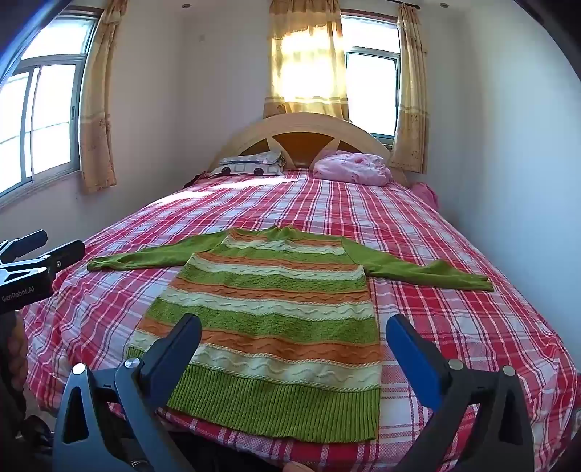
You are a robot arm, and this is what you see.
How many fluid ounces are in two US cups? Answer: 16 fluid ounces
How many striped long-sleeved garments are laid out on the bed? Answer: One
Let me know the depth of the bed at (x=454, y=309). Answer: 35.3 centimeters.
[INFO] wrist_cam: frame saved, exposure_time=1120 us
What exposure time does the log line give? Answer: 1120 us
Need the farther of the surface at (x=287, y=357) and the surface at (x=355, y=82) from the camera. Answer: The surface at (x=355, y=82).
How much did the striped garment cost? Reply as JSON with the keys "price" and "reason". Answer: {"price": null, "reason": "The photo does not show what the garment cost, so I can't tell."}
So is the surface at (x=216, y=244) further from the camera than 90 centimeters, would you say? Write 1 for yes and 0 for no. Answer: 0
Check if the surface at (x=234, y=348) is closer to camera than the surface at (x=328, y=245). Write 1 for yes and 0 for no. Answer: 1
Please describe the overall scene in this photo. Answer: A bedroom with pale walls and bright windows has a large bed with a red and white plaid cover and a rounded headboard. A long-sleeved garment with green, orange and cream stripes is spread out flat on the bed. Dark gripper parts show at the left side and along the bottom of the view.
